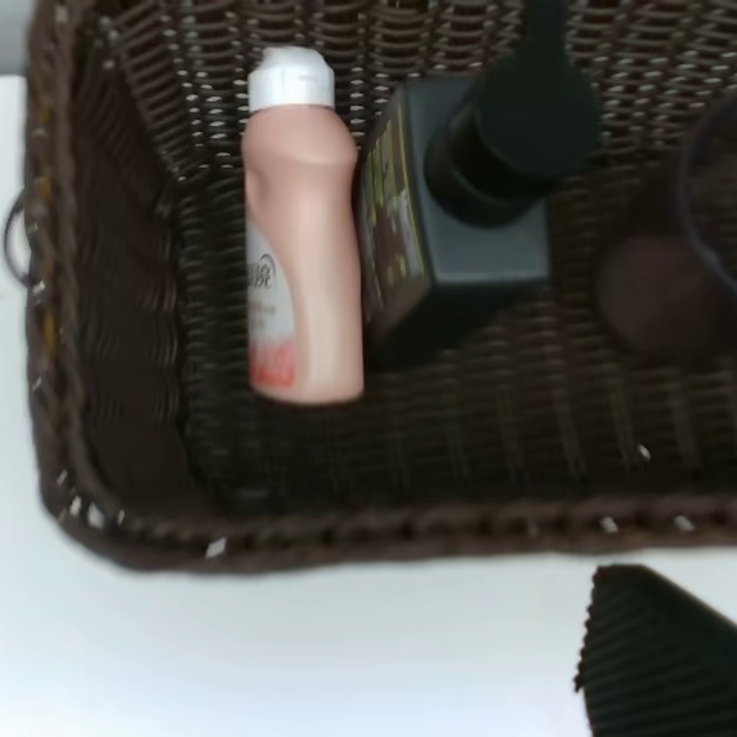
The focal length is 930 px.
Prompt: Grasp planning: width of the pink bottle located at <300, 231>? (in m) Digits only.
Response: 0.03

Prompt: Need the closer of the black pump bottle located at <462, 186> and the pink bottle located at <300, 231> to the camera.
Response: black pump bottle

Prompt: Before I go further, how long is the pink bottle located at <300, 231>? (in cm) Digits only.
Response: 11

